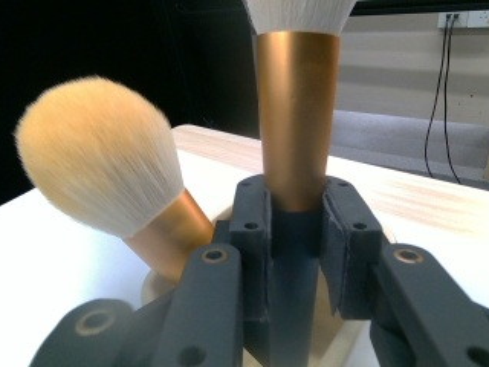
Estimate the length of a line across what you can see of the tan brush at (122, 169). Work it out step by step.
Real span: about 4.3 cm
Edge pixels: (80, 221), (164, 120)
Span in the image = sqrt((164 - 80)^2 + (221 - 120)^2) = 131 px
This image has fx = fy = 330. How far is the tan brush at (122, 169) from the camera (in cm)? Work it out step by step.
Distance from the camera = focal length * real span / span in the image = 330 * 4.3 / 131 = 10.8 cm
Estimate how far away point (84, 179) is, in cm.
9.9
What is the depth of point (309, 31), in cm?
7.7
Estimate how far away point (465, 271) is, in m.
0.234
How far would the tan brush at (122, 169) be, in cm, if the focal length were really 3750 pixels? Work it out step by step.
Distance from the camera = focal length * real span / span in the image = 3750 * 4.3 / 131 = 123.1 cm
